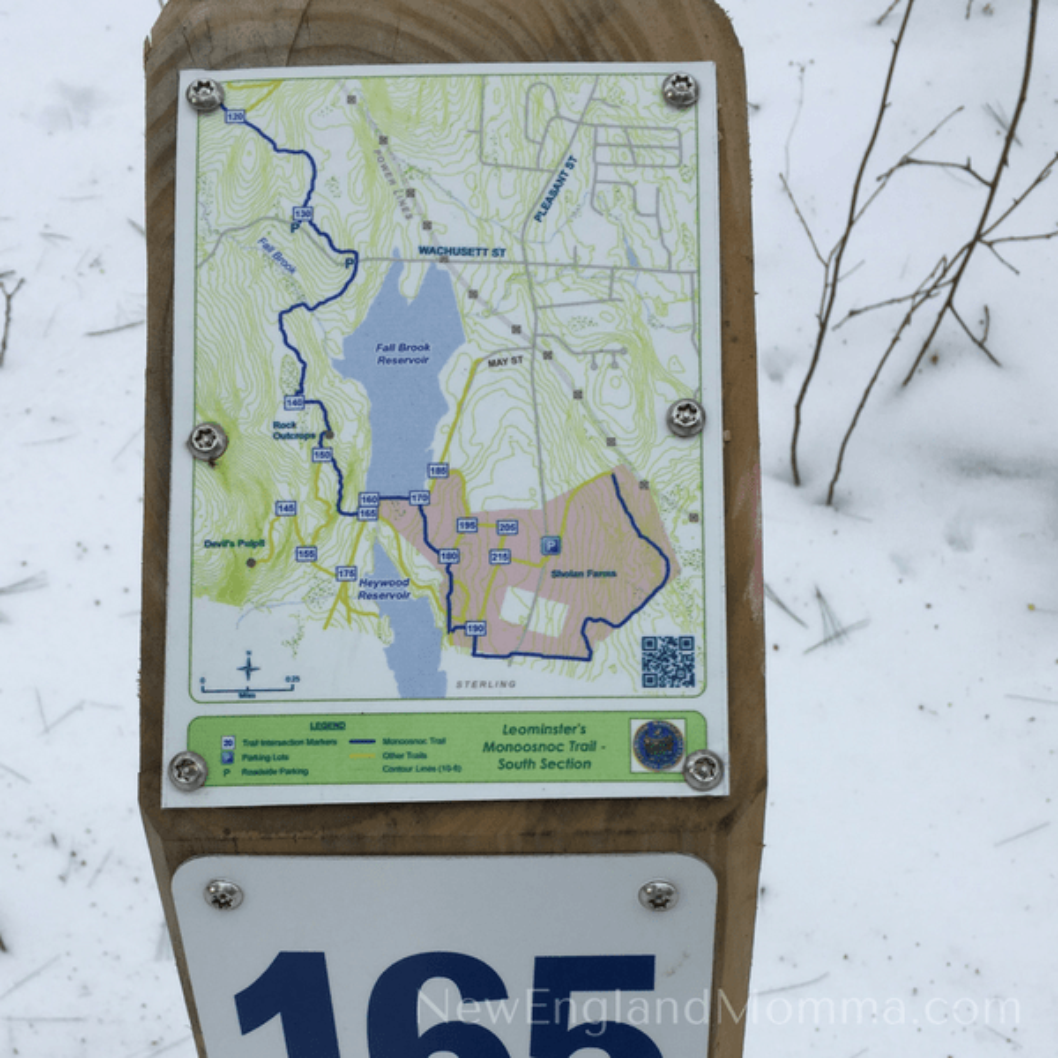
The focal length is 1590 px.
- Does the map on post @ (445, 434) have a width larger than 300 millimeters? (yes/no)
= no
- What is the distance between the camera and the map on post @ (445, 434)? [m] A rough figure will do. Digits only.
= 0.37
